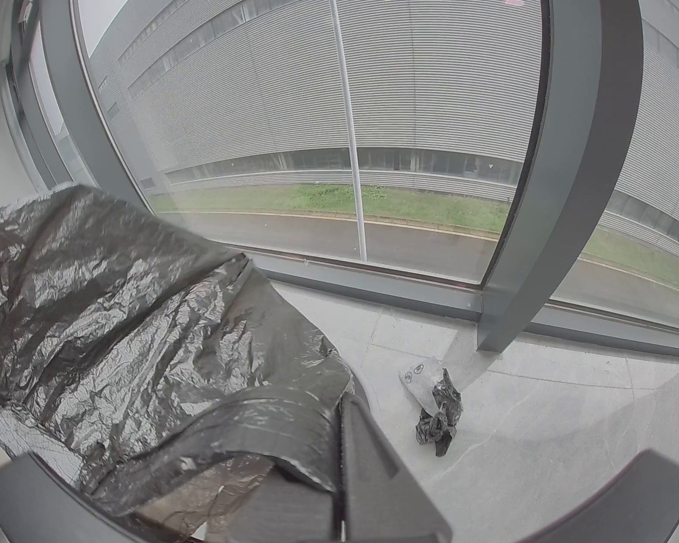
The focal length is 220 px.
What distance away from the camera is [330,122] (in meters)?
0.415

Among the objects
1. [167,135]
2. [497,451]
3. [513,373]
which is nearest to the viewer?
[497,451]

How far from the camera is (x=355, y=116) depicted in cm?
38.9

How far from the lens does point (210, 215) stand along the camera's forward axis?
2.541 feet

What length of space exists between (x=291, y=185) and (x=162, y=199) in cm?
71.3

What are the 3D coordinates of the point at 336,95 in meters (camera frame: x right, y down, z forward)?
(-0.004, -0.340, 0.371)

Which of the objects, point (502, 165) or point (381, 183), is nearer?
point (502, 165)

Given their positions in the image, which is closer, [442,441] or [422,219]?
[442,441]

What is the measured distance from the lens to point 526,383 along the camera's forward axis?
0.397 meters

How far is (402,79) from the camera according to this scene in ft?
1.024

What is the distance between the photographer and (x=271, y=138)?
48.1cm

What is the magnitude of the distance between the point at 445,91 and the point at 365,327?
544 millimetres

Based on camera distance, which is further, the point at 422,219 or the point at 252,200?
the point at 252,200

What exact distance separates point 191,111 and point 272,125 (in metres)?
0.283

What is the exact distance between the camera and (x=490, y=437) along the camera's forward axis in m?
0.341

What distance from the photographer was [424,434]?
34.7 centimetres

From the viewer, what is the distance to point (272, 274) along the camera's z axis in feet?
2.415

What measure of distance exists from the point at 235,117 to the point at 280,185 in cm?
21.3

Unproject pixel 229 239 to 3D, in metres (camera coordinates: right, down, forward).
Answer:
(-0.441, -0.131, 0.842)

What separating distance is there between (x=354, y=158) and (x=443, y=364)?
0.507m

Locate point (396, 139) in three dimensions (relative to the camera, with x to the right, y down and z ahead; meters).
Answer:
(0.111, -0.257, 0.397)

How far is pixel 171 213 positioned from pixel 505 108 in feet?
3.950

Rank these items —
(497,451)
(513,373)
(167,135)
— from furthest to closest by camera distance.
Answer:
(167,135) → (513,373) → (497,451)
